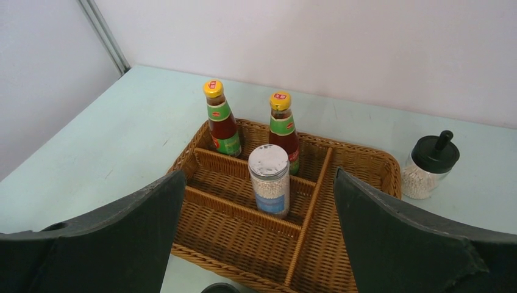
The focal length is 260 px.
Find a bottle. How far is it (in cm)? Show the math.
Pixel: (221, 119)
Edge pixels: (208, 121), (233, 116)
Size in pixels = sqrt((233 - 208)**2 + (121 - 116)**2) = 25 px
Physical size ~ 4.5 cm
Depth = focal length * physical size / size in pixels = 260 * 4.5 / 25 = 46.8 cm
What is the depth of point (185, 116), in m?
0.69
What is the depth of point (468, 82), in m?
0.53
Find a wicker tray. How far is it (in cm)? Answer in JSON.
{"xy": [280, 256], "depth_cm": 43.3}
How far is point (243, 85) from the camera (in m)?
0.75
